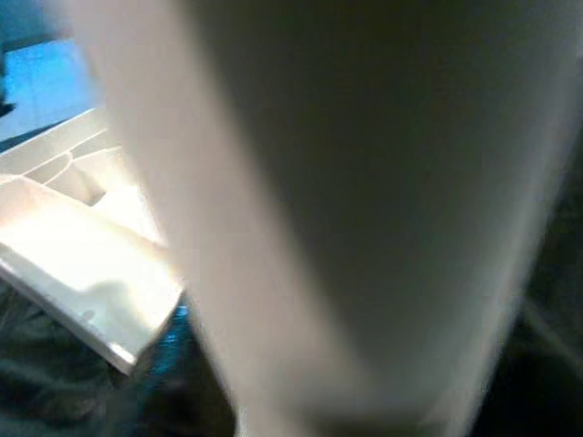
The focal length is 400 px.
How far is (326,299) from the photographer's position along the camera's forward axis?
0.051m

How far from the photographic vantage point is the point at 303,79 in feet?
0.121

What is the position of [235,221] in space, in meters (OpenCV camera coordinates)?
(-0.007, 0.000, 0.048)

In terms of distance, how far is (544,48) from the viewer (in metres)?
0.040

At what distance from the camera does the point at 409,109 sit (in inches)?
1.52

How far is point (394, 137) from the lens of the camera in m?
0.040

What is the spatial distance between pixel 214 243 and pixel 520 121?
1.56 inches

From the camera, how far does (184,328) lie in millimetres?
65

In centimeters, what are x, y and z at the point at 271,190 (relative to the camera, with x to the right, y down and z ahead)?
(-0.2, -0.3, 4.3)

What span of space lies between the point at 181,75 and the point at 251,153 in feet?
0.034

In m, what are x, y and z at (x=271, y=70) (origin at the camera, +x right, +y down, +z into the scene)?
(-0.002, -0.014, 0.037)

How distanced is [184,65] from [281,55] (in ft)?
0.033

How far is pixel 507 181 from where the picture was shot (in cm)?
4.9

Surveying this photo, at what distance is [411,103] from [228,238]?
2.7 centimetres

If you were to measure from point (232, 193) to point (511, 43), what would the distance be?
3.3 cm

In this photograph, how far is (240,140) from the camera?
0.136 ft

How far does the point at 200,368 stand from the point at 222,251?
2.3 centimetres

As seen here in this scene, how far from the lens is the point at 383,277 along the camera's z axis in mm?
49
